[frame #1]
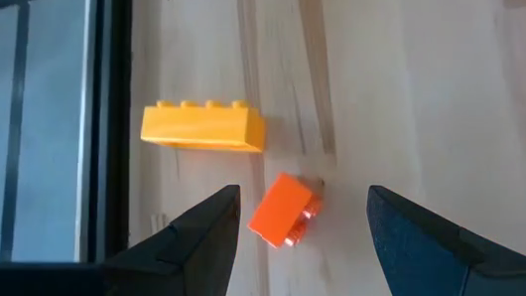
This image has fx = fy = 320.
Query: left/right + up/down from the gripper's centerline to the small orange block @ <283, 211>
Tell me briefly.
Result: About 0.3 inches left and 1.1 inches down.
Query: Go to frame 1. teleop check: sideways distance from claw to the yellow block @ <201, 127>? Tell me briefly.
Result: It's 2.1 inches left.
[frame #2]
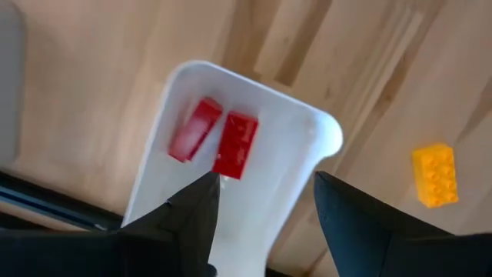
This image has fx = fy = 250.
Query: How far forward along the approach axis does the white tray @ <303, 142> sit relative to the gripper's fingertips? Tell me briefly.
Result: The white tray @ <303, 142> is 6.4 inches ahead.
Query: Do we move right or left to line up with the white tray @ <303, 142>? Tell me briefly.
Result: Easy: right.
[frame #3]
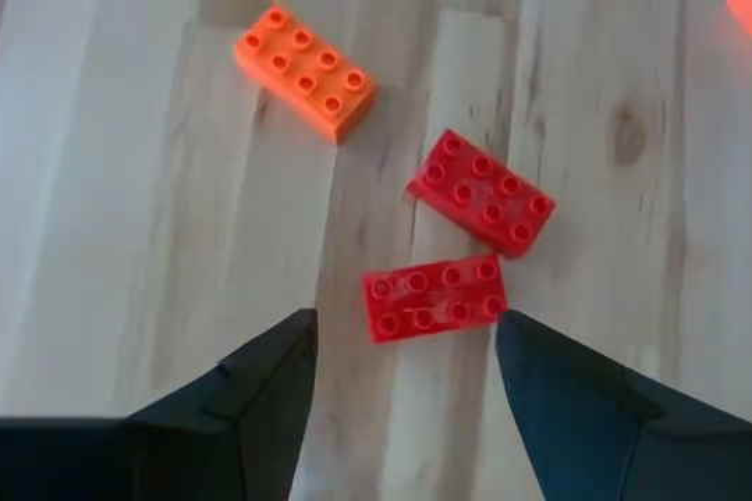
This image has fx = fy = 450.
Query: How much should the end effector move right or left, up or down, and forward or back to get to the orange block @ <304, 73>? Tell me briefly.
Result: Roughly 1.7 inches left, 2.5 inches up and 5.2 inches forward.
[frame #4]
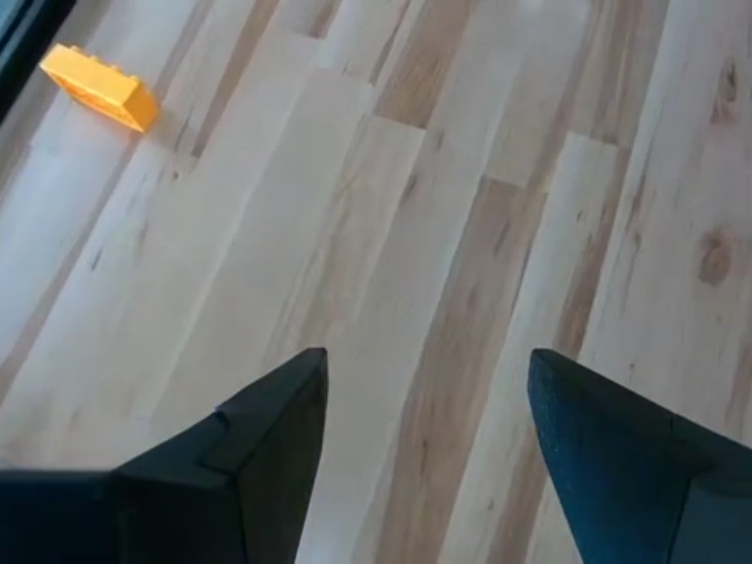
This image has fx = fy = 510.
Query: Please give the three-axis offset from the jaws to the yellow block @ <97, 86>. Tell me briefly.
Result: Roughly 7.6 inches left, 2.6 inches up and 9.5 inches forward.
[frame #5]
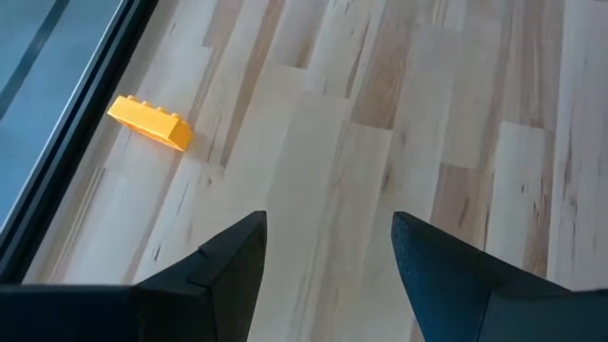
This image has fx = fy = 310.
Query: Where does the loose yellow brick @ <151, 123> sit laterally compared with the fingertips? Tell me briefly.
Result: 5.6 inches left or so.
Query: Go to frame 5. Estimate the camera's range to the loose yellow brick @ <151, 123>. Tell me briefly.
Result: About 10.2 inches.
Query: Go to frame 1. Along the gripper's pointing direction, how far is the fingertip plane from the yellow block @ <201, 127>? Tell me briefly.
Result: Something like 2.7 inches.
